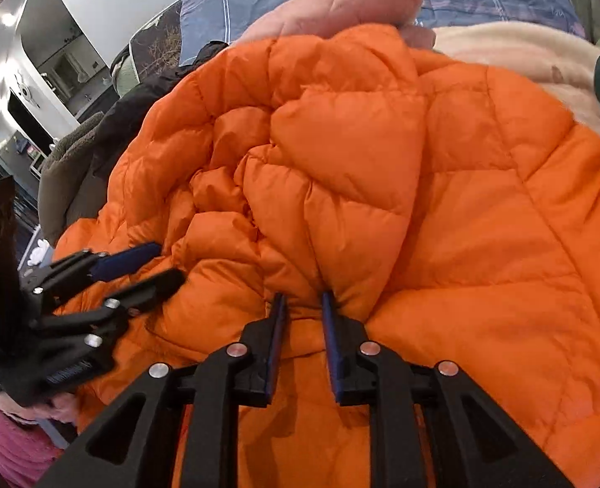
### Pick the farther one: the spot at (392, 270) or the spot at (357, 373).
The spot at (392, 270).

### Is the spot at (395, 36) farther from the camera than the spot at (340, 383), or is it the other way around?
The spot at (395, 36).

### distance from camera to the spot at (314, 75) in mm?
113 mm.

### Depth to the spot at (142, 413), please. I need it in mm.
47 mm.

